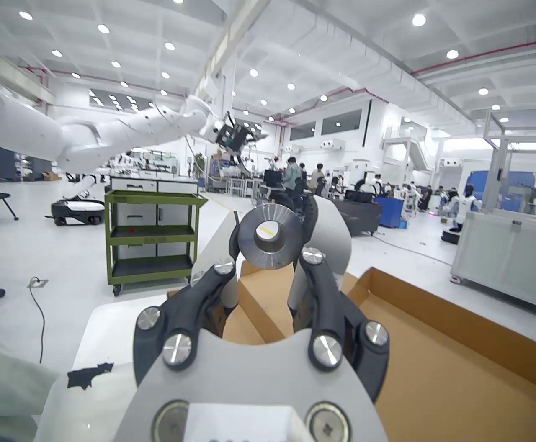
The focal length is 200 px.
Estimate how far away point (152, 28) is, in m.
4.07
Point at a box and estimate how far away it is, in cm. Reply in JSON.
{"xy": [419, 334], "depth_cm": 31.8}
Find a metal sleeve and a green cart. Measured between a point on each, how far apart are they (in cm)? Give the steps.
Metal sleeve: pixel (289, 235), depth ≈ 11.7 cm
Green cart: pixel (150, 238), depth ≈ 147.3 cm
Offset in the image plane ≈ 86.2 cm
Depth offset = 147.3 - 11.7 = 135.6 cm
Straight-line distance = √(offset in the image plane² + depth offset²) = √(86.2² + 135.6²) = 160.7 cm
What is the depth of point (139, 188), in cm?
161.9
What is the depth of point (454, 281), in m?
2.29
